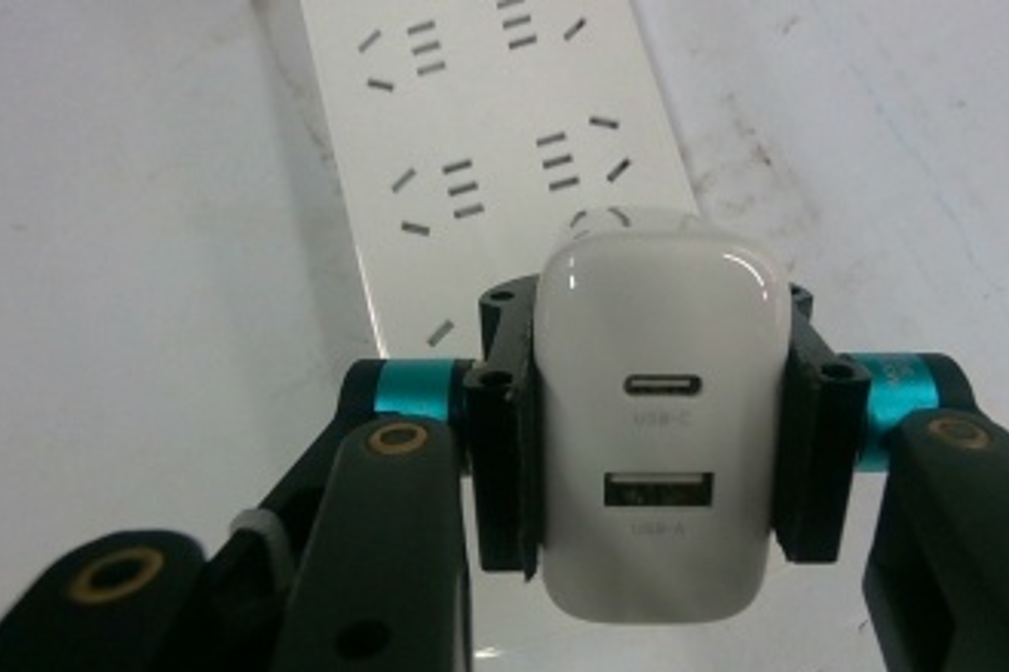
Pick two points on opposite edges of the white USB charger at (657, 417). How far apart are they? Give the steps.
Physical span ≈ 3.2 cm
Edge pixels: (544, 417), (777, 417)
Span in pixels = 777 - 544 = 233 px
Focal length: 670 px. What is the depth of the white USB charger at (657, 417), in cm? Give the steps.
Depth = focal length × physical span / span in pixels = 670 × 3.2 / 233 = 9.2 cm
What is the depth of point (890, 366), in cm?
9.1
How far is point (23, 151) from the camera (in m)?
0.213
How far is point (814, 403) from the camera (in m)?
0.083
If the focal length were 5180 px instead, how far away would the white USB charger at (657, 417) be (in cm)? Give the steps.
Depth = focal length × physical span / span in pixels = 5180 × 3.2 / 233 = 71.1 cm
